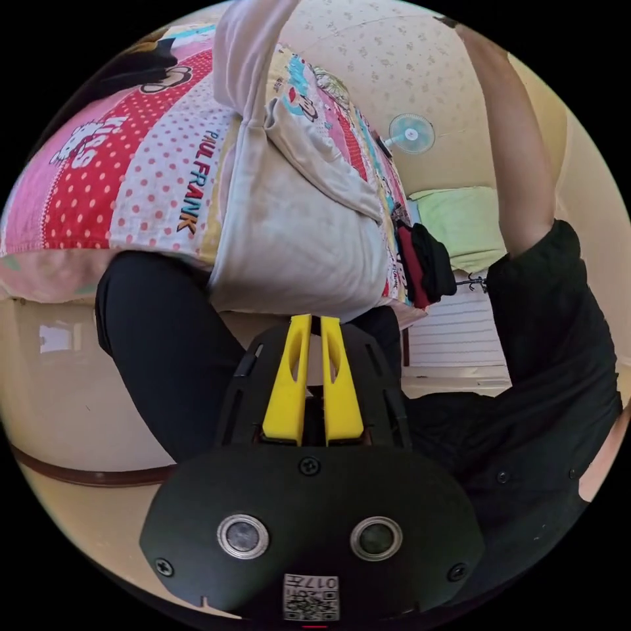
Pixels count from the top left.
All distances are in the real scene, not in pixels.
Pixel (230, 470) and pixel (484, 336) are 2493 millimetres apart.
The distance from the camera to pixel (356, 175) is 422 millimetres.
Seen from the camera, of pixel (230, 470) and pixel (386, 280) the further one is pixel (386, 280).
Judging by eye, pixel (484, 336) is 1638 millimetres from the camera.
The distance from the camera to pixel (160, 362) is 131 millimetres.
